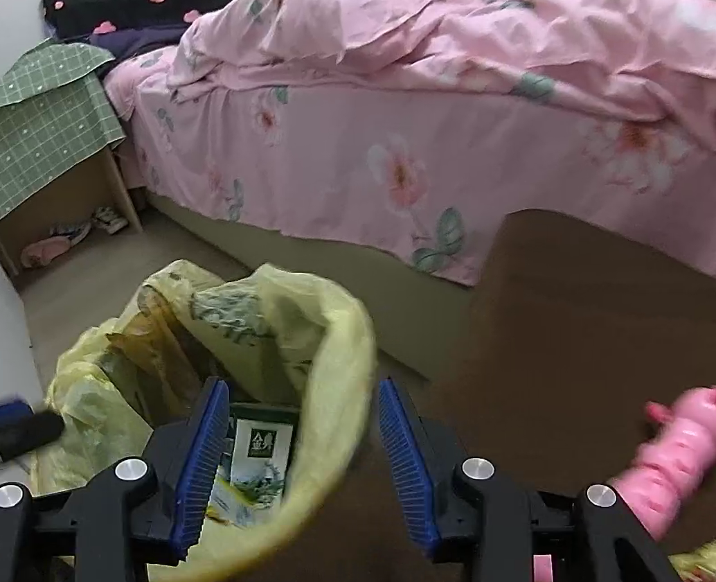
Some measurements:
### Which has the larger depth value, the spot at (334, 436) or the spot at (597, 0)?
the spot at (597, 0)

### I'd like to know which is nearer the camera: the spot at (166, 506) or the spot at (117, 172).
the spot at (166, 506)

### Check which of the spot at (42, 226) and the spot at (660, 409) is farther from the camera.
the spot at (42, 226)

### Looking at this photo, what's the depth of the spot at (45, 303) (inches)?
49.5 inches

